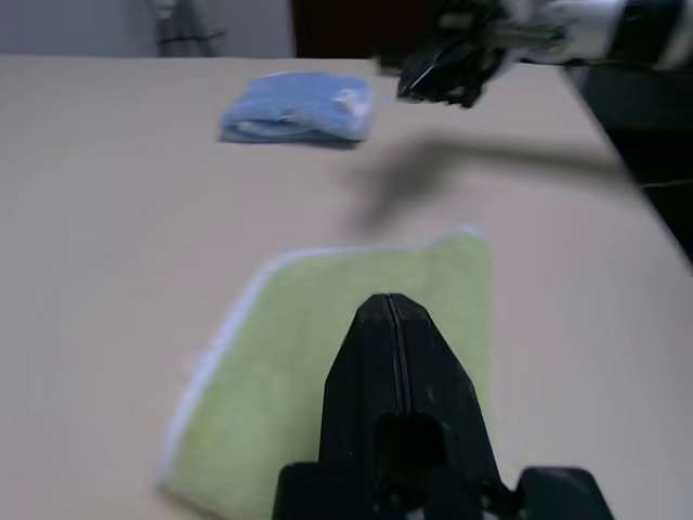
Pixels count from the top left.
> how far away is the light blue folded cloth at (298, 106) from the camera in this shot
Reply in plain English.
The light blue folded cloth at (298, 106) appears at a camera distance of 363 mm.
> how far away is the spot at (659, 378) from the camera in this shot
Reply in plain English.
The spot at (659, 378) appears at a camera distance of 210 mm.
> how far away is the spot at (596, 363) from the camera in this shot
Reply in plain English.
The spot at (596, 363) appears at a camera distance of 216 mm.
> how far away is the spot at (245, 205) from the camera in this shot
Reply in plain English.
The spot at (245, 205) appears at a camera distance of 311 mm.
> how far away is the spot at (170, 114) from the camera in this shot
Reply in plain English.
The spot at (170, 114) appears at a camera distance of 429 mm.
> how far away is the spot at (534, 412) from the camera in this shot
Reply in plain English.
The spot at (534, 412) appears at a camera distance of 196 mm.
